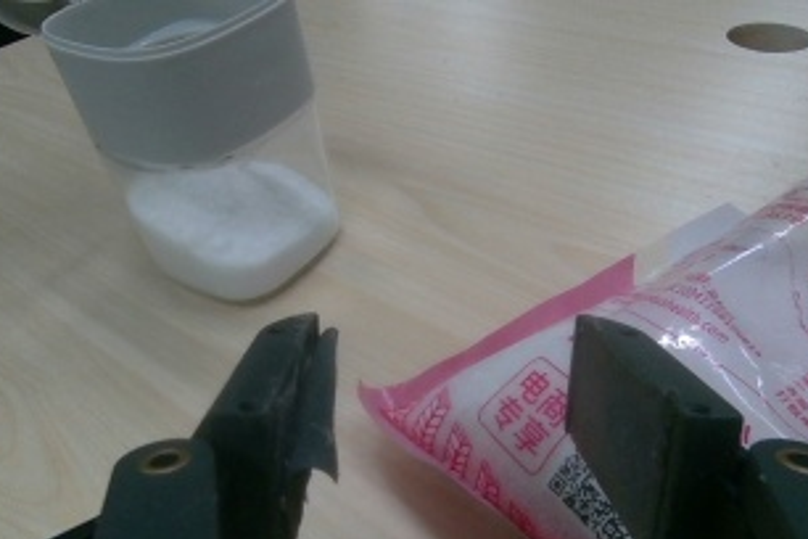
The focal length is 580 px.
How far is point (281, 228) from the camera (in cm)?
23.1
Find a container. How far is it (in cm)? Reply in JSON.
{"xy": [204, 146], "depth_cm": 18.6}
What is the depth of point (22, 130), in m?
0.377
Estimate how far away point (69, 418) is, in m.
0.207
